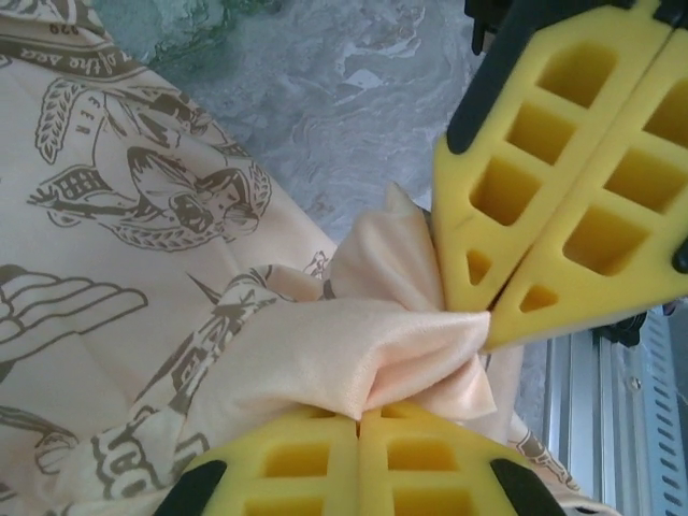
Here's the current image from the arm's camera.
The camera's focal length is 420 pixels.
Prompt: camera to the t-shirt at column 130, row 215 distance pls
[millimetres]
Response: 212 millimetres.

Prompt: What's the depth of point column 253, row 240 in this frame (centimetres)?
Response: Maybe 23.4 centimetres.

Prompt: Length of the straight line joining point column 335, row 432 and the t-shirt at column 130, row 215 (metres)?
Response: Just about 0.184 metres.

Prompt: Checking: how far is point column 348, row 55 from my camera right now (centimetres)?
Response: Approximately 34.1 centimetres.

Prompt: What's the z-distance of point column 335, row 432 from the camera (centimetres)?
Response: I'd say 7.2 centimetres.

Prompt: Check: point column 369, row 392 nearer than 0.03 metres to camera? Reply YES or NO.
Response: NO.

